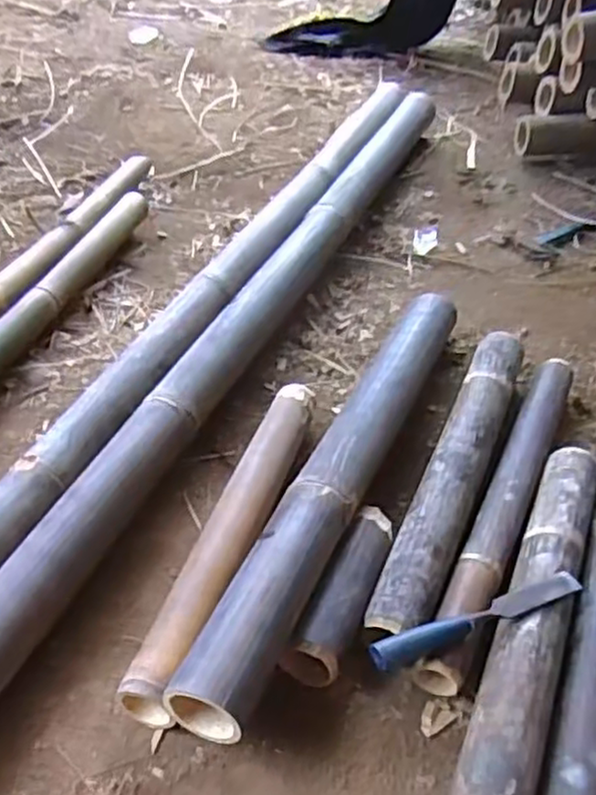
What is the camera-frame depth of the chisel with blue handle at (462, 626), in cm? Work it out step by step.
Edges: (372, 661), (581, 583)
Physical size parallel to the image plane ≈ 22.0 cm
Apparent size = √((581 - 372)² + (661 - 583)²) = 223 px
Focal length ≈ 700 px
Depth = focal length × physical size / apparent size = 700 × 22.0 / 223 = 69.1 cm
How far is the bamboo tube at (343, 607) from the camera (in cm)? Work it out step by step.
Edges: (386, 515), (300, 683)
Physical size parallel to the image plane ≈ 19.6 cm
Apparent size = √((386 - 300)² + (683 - 515)²) = 189 px
Depth = focal length × physical size / apparent size = 700 × 19.6 / 189 = 72.6 cm
